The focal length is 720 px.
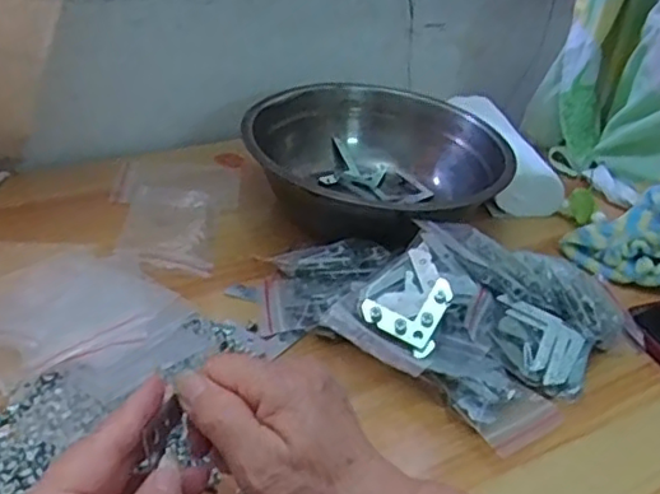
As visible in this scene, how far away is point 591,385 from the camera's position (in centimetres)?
45.0

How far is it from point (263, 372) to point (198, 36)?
0.432 metres

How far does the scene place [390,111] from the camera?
666 millimetres

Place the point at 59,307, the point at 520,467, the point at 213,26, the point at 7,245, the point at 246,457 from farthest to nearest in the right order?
the point at 213,26, the point at 7,245, the point at 59,307, the point at 520,467, the point at 246,457

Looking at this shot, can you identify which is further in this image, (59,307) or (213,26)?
(213,26)

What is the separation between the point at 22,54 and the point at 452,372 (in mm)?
382

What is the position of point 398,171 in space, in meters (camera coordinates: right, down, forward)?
(0.062, -0.069, 0.655)

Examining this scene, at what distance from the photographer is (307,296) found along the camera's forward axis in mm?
475

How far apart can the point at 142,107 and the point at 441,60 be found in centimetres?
33.8

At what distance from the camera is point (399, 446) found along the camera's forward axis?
1.409 ft

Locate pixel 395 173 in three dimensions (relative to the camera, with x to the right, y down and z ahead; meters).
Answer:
(0.060, -0.067, 0.657)

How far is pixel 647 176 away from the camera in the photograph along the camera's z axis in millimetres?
649

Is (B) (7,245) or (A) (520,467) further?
(B) (7,245)

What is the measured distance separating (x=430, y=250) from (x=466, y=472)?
0.144 meters

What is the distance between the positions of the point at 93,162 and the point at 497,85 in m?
0.461

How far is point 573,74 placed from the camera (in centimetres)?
66.5

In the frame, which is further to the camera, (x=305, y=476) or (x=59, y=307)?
(x=59, y=307)

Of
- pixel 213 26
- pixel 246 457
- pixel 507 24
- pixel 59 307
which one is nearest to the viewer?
pixel 246 457

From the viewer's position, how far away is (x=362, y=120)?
66.0 centimetres

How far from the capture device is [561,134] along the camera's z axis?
2.333 feet

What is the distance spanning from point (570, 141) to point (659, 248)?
0.193 meters

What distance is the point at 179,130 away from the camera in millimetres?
671

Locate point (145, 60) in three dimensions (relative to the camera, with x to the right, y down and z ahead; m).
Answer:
(-0.161, -0.163, 0.631)
